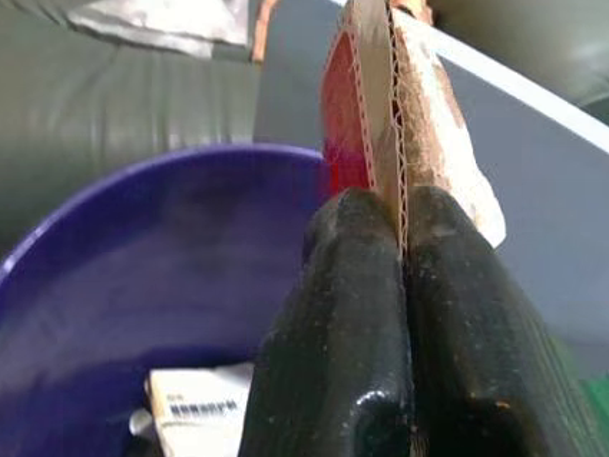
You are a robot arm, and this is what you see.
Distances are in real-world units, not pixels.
[request] How far is point <156, 146> to point <211, 228>? No need to be exact.
[reply] 21 cm
[request] depth from camera for point <407, 324>
No need to be exact.
[reply] 7 cm
[request] Report the depth value at point <229, 207>. No need to be exact.
[reply] 38 cm
[request] 20 cm: is point <156, 146> farther than that from the camera?
[reply] yes
